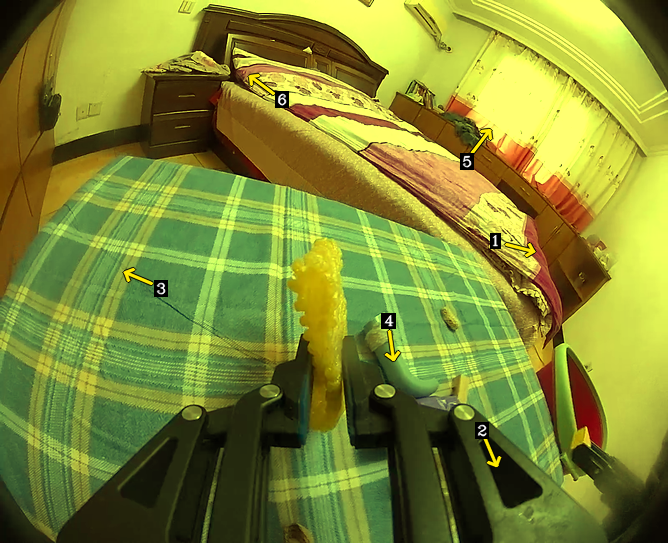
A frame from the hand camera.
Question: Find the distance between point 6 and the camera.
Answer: 43.3 inches

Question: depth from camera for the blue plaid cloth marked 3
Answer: 5.4 inches

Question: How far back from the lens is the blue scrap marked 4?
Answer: 6.6 inches

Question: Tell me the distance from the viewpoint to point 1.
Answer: 33.3 inches

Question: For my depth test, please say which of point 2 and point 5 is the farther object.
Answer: point 5

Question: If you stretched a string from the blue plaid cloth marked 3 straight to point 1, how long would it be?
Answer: 48.8 inches

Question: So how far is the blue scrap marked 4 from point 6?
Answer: 63.7 inches

